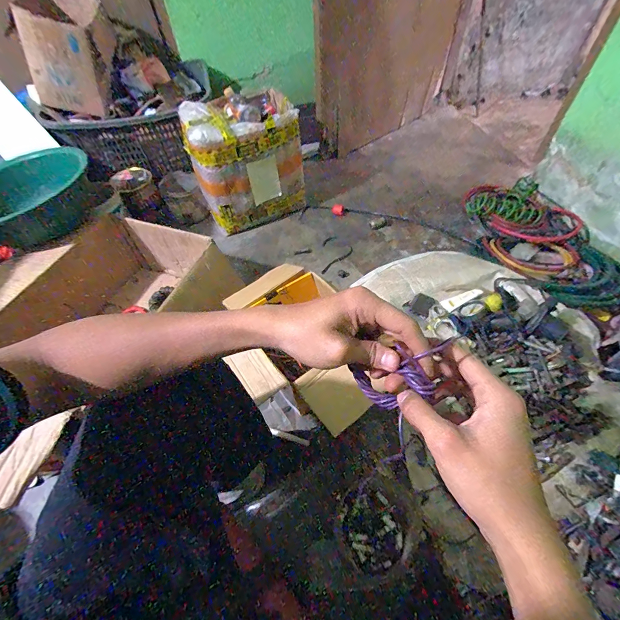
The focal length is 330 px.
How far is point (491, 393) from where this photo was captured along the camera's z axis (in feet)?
0.768

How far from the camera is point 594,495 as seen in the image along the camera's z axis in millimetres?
546

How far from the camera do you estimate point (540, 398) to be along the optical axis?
63.2cm

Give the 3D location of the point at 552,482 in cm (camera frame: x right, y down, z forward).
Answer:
(41.2, 29.3, 56.2)

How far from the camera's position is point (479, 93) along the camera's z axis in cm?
172.5

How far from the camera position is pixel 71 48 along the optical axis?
1.021m

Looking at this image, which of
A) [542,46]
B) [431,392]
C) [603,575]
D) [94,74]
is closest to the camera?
[431,392]

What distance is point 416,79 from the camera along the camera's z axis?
1.500m

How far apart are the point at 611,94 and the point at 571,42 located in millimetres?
1173

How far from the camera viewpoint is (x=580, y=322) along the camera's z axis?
2.592ft

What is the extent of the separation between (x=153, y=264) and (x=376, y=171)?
93.7 centimetres

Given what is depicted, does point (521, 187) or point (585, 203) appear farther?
point (521, 187)

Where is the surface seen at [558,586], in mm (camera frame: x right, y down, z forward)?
(135, 151, 180)

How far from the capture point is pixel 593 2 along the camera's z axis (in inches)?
60.92

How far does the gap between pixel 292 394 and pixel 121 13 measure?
1277 mm

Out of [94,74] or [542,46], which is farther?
[542,46]

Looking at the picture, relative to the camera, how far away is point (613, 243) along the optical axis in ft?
3.215

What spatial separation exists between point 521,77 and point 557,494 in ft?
6.774

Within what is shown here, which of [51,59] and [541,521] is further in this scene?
[51,59]

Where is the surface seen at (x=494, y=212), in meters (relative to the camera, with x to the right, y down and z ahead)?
(0.613, -0.324, 1.097)

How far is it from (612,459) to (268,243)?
1011 mm

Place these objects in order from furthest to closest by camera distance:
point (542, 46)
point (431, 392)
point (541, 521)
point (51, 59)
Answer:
point (542, 46)
point (51, 59)
point (431, 392)
point (541, 521)

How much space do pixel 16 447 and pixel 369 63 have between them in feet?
5.433
